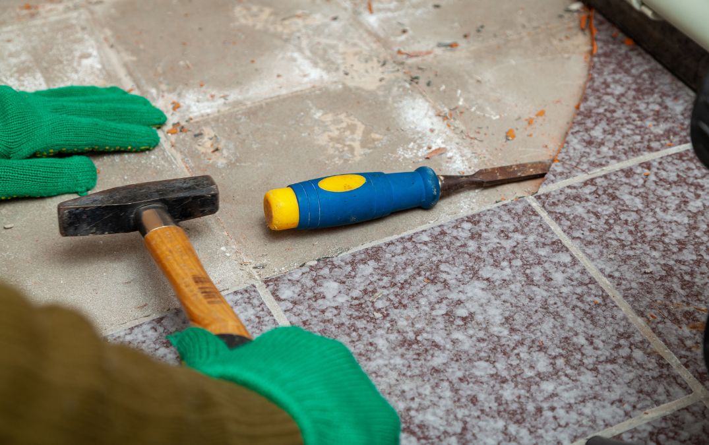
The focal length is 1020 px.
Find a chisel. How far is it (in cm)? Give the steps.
Location: (376, 193)
Edges: (264, 212), (549, 166)
Apparent span = √((549 - 264)² + (212 - 166)²) = 289 px
Real span ≈ 21.6 cm
Depth = focal length × real span / apparent span = 1020 × 21.6 / 289 = 76.2 cm
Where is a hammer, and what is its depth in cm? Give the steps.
Location: (163, 239)
Edges: (109, 188), (249, 336)
Apparent span = √((249 - 109)² + (336 - 188)²) = 204 px
Real span ≈ 14.3 cm
Depth = focal length × real span / apparent span = 1020 × 14.3 / 204 = 71.5 cm
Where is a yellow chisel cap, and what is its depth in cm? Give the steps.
Location: (281, 209)
Edges: (279, 188), (283, 229)
Apparent span = √((283 - 279)² + (229 - 188)²) = 41 px
Real span ≈ 3.0 cm
Depth = focal length × real span / apparent span = 1020 × 3.0 / 41 = 74.6 cm
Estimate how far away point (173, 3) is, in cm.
100.8
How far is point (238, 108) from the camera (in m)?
0.894
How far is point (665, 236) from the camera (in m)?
0.789
